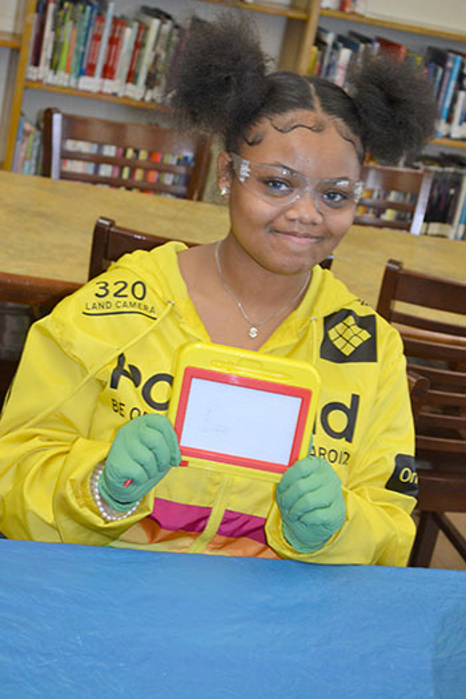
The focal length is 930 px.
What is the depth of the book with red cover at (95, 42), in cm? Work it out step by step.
Opposite edges: (100, 14), (89, 77)
True size ≈ 25.4 cm
Apparent size = √((100 - 89)² + (77 - 14)²) = 64 px
Depth = focal length · true size / apparent size = 930 · 25.4 / 64 = 369.1 cm
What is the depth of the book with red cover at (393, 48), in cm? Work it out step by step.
Opposite edges: (376, 40), (407, 50)
True size ≈ 14.2 cm
Apparent size = √((407 - 376)² + (50 - 40)²) = 33 px
Depth = focal length · true size / apparent size = 930 · 14.2 / 33 = 400.2 cm
